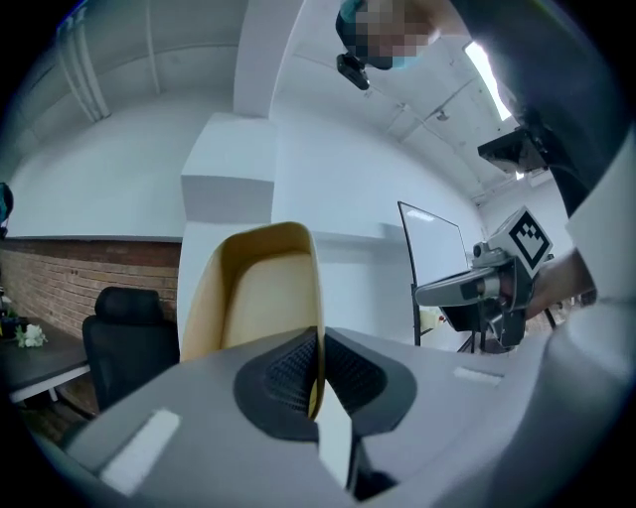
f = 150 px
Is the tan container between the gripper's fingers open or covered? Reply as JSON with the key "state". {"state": "open"}
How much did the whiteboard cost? Can't tell from the photo.
I'm checking: the spot @ column 260, row 287 further than 10 cm from the camera? Yes
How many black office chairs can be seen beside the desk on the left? There is one black office chair beside the desk.
